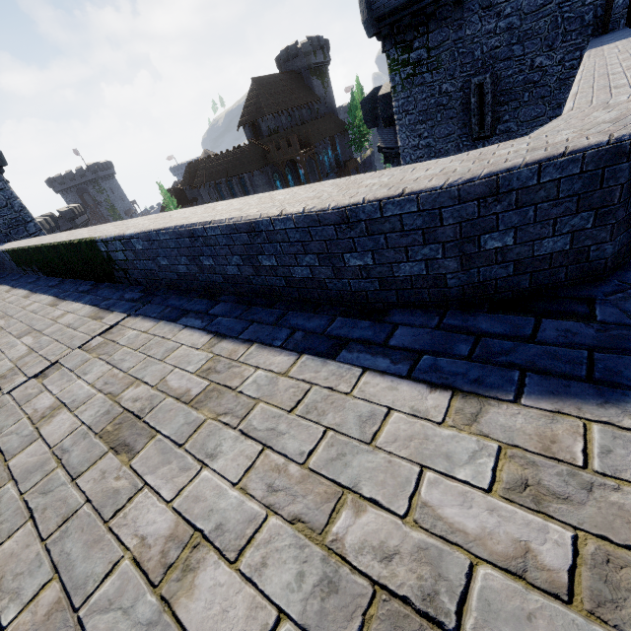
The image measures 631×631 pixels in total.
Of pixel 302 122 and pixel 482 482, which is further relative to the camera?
pixel 302 122

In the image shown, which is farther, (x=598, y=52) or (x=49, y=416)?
(x=598, y=52)

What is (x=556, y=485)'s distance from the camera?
1.42 metres

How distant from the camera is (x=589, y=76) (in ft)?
13.6

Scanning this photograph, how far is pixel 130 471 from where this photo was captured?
2.23 m

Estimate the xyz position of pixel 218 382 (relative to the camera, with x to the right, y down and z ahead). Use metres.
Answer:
(-0.86, 0.59, 2.80)

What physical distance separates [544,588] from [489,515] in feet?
0.89

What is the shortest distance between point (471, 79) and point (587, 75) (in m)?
11.9

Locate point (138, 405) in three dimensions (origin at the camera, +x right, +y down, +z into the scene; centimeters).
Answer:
(-159, 81, 283)

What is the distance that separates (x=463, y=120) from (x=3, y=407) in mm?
18236

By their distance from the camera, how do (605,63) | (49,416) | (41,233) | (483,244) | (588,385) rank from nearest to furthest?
1. (588,385)
2. (483,244)
3. (49,416)
4. (605,63)
5. (41,233)

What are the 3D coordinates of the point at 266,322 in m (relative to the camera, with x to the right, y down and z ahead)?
(-0.53, 0.08, 3.41)

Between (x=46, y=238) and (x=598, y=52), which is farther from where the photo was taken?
(x=46, y=238)

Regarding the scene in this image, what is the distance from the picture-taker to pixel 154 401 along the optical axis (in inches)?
111

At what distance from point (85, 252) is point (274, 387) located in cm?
637

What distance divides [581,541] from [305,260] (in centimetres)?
261

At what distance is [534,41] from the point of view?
12008 millimetres

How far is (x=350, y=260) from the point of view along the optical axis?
279cm

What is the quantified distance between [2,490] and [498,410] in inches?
142

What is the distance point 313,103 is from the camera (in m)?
56.4

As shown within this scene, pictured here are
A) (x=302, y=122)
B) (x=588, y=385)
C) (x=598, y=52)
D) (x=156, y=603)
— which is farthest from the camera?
(x=302, y=122)

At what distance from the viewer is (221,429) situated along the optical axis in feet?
7.50

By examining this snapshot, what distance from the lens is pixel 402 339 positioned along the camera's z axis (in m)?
2.52
